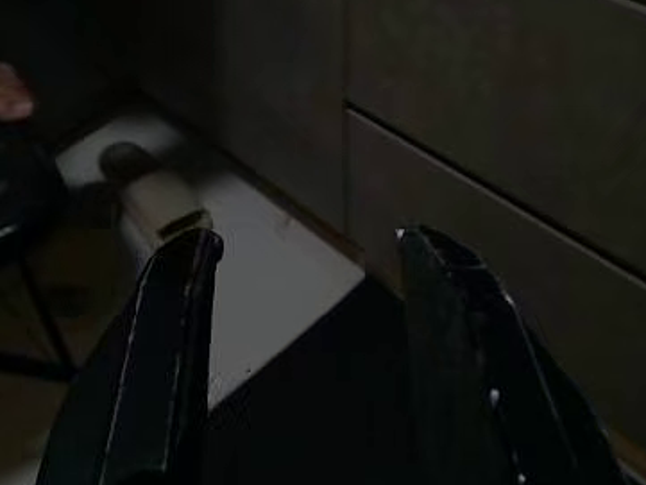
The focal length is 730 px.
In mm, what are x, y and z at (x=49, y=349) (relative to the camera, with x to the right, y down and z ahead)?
(-364, 142, 959)

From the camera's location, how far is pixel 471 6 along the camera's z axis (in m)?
0.56

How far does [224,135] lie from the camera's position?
103.2 cm

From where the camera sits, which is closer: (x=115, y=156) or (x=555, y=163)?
(x=555, y=163)

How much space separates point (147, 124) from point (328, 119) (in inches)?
19.59

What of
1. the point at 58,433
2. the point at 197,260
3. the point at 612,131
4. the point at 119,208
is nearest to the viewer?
the point at 58,433

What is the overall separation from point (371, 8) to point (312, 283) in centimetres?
45.4

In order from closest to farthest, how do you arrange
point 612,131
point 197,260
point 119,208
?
point 197,260
point 612,131
point 119,208

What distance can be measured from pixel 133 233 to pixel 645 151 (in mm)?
731

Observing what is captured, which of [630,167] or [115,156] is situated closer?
[630,167]

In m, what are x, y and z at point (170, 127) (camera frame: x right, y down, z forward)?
(-0.255, -0.193, 1.194)

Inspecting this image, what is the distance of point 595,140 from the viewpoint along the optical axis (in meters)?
0.56

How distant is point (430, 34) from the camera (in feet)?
2.01

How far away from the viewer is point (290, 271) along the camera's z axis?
40.26 inches

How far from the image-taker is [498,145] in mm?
643

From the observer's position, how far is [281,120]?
0.89 meters

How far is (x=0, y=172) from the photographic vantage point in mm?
676

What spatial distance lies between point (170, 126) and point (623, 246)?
79.1cm

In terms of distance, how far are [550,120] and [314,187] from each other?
40.6 cm

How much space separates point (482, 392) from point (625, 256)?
590 millimetres

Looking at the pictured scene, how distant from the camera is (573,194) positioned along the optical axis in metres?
0.62

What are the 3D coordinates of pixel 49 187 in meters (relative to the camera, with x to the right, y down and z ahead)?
(-0.262, -0.053, 0.675)

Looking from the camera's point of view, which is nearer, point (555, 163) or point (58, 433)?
point (58, 433)
